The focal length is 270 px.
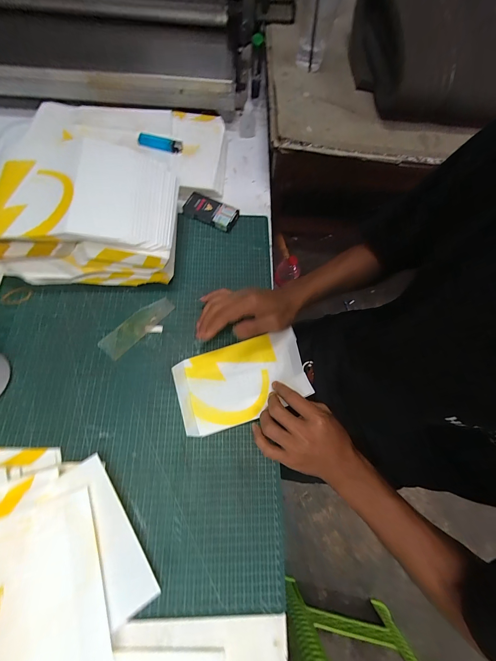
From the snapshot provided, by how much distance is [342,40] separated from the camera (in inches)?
22.59

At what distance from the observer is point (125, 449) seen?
36.9 cm

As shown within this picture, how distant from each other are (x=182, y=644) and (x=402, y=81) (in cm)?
86.5

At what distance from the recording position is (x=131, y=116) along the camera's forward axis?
52.7cm

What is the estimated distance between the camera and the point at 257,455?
1.233ft

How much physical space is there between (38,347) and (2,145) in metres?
0.61

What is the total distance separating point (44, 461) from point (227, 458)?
9.40 inches

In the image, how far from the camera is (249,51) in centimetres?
53.3

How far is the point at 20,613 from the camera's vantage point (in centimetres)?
29.0

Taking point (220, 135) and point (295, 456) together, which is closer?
point (295, 456)

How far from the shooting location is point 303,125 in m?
0.48

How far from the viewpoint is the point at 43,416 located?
0.38 m

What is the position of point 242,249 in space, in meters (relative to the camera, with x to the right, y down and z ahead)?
(-0.010, -0.148, 0.495)

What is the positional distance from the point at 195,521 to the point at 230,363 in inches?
8.19

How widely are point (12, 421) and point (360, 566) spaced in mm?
1105

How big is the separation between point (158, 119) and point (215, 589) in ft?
2.52

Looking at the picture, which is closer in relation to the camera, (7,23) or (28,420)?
(28,420)

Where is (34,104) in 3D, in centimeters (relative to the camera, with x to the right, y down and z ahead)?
(-46.9, -49.8, 59.4)

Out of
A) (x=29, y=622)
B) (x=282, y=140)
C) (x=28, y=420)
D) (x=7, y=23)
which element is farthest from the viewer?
(x=7, y=23)

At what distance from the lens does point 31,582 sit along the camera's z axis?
0.30m

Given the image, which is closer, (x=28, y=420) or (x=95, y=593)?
(x=95, y=593)

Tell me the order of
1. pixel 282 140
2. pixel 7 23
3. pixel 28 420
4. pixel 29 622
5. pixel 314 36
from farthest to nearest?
pixel 7 23 > pixel 314 36 > pixel 282 140 > pixel 28 420 > pixel 29 622

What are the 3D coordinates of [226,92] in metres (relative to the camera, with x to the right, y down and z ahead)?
(-0.043, -0.474, 0.537)
